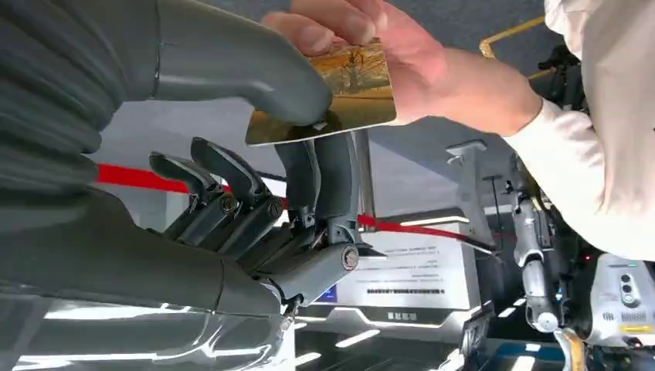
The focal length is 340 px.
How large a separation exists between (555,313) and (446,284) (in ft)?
17.619

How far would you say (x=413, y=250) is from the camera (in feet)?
22.734

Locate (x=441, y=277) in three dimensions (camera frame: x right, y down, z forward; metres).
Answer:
(2.242, 1.765, 6.571)

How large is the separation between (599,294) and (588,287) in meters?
0.045

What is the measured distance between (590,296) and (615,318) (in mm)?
108

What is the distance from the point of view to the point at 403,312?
694.3 centimetres

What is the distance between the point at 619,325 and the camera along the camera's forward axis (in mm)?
1362

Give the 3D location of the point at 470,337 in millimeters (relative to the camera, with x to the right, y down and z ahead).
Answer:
(1996, 2090, 4654)

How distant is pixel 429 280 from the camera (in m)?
6.702

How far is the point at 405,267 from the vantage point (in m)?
7.011

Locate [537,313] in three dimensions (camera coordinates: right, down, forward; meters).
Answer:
(0.943, 0.563, 1.489)

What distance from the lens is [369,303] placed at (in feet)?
24.345

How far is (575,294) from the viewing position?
147.8cm

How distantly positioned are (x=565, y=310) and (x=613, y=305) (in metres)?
0.178

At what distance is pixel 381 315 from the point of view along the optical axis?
721.5cm

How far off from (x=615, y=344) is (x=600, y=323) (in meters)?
0.112

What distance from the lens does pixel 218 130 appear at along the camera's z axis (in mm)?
2476
